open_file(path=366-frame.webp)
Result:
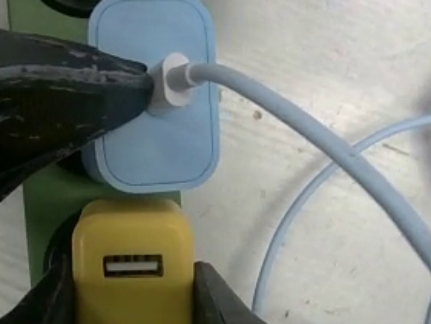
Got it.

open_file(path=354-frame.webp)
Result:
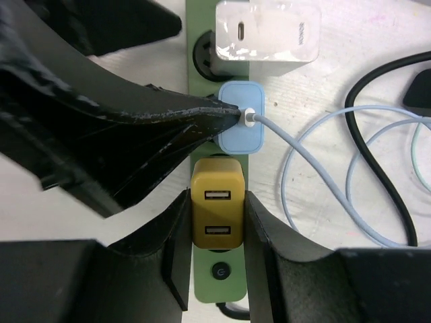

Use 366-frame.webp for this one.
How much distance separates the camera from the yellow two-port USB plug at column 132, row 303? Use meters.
0.122 metres
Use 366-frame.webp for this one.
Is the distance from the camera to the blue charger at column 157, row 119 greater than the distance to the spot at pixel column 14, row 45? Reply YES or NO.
YES
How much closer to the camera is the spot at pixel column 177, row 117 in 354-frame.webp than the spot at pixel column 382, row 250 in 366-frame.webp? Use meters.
0.112 metres
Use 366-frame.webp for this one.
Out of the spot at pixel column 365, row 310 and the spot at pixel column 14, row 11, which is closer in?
the spot at pixel column 14, row 11
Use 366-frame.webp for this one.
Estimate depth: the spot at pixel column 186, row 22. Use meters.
0.129 metres
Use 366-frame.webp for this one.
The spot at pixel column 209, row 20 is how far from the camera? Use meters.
0.131 metres
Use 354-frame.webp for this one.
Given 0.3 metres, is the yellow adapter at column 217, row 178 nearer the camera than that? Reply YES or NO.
YES
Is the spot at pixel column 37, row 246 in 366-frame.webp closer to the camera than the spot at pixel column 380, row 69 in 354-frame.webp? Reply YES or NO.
YES
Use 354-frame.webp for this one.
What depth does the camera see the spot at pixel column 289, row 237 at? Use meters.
0.080 metres
